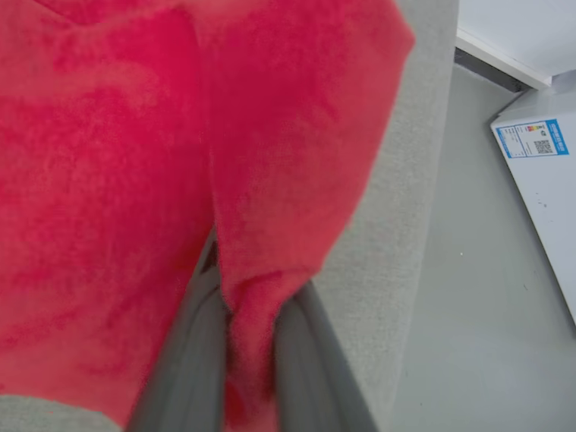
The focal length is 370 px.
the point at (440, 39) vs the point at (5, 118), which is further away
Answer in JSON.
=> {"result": "point at (440, 39)"}
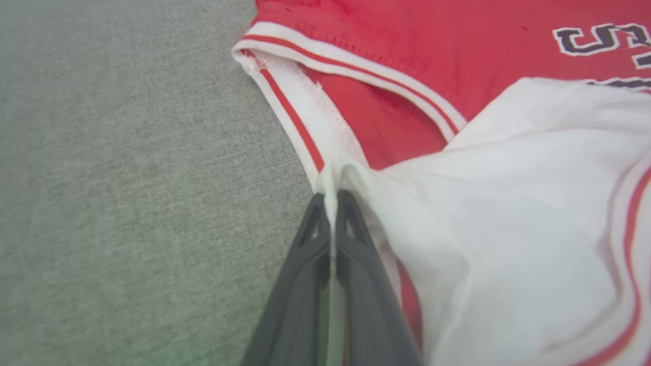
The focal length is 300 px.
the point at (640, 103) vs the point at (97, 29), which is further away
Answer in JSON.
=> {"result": "point at (97, 29)"}
